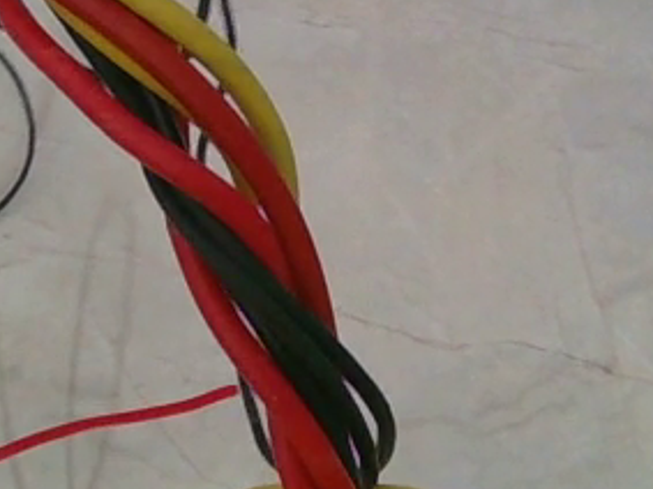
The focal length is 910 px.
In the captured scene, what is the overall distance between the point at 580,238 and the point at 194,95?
0.548 ft

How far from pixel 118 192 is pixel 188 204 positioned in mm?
188

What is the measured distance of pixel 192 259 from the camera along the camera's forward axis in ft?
0.277

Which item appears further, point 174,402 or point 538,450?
point 174,402

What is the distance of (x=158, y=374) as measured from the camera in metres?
0.246

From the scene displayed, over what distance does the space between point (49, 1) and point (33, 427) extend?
192 millimetres

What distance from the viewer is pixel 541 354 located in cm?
22.5

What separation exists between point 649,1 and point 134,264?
0.522ft

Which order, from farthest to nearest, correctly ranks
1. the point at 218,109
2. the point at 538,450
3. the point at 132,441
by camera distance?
the point at 132,441 > the point at 538,450 > the point at 218,109

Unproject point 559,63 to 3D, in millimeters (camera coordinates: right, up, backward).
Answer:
(63, 49, -244)

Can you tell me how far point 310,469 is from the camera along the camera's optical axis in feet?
0.271

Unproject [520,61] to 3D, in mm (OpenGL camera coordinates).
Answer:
(53, 50, -246)

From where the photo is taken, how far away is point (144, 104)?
83 millimetres

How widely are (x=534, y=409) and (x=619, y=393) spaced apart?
0.021 metres

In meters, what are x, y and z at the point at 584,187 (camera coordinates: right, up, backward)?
(0.066, 0.015, -0.233)

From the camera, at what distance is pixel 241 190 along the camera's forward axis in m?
0.086

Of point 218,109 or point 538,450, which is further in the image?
point 538,450

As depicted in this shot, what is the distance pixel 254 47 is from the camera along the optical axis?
0.266m

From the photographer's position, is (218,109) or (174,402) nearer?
(218,109)

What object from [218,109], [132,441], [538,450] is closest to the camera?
[218,109]

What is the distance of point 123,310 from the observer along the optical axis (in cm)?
25.3

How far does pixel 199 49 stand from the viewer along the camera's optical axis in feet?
0.270

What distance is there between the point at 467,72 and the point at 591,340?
80 mm
